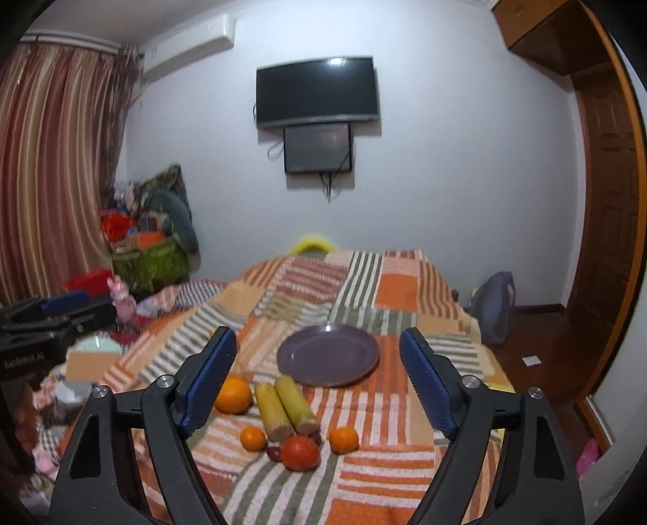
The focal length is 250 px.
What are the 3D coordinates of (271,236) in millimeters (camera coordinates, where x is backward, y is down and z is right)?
(-1604, -208, -290)

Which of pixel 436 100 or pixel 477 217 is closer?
pixel 436 100

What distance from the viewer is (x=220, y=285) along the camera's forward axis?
3.441 ft

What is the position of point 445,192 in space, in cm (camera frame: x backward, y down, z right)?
(-132.1, -45.5, 78.1)

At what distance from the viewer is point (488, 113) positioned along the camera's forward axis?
1.077 meters

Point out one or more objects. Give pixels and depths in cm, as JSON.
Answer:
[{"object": "empty plate", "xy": [328, 355], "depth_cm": 46.1}]

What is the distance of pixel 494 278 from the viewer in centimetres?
126.4

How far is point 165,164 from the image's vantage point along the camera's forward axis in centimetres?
156.1

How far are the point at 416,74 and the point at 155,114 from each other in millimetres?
1954

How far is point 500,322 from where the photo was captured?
1.155m

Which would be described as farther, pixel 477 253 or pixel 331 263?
pixel 477 253

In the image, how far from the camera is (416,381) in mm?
97

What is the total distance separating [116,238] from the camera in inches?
52.36

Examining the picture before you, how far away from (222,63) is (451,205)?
1861 mm

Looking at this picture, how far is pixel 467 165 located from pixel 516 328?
1165 mm

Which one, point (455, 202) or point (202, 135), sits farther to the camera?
point (202, 135)

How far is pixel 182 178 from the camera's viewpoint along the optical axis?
5.111ft

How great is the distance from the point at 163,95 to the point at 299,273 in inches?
76.62
